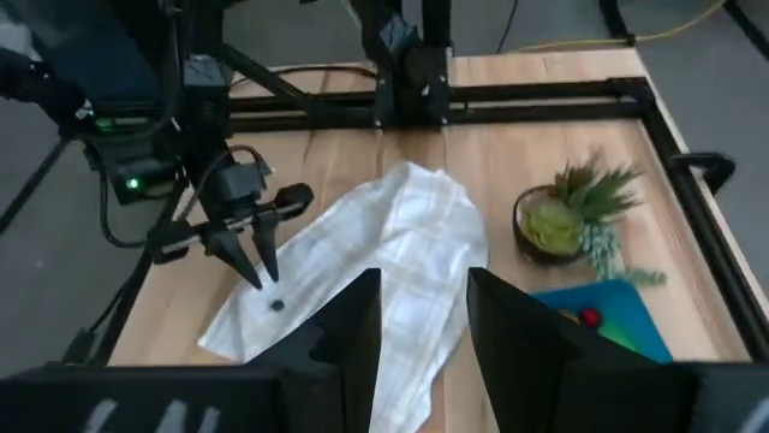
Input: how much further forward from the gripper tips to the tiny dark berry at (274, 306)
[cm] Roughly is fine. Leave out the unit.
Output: 32
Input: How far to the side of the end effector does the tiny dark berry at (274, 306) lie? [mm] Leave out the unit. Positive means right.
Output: -157
